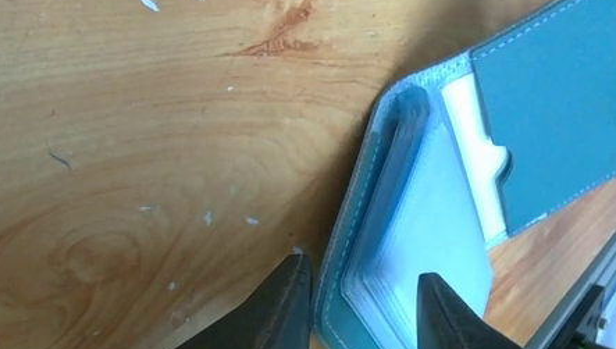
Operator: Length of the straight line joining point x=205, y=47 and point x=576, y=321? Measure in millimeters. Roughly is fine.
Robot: around 419 millimeters
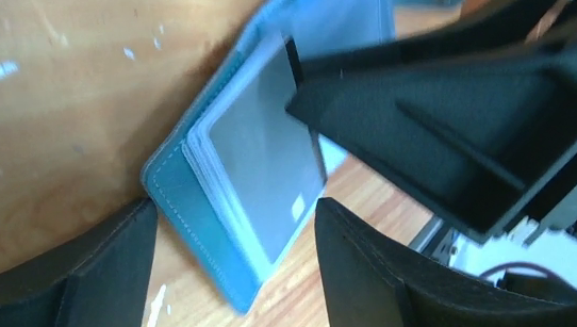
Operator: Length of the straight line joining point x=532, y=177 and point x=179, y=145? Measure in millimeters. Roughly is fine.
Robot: around 114 millimeters
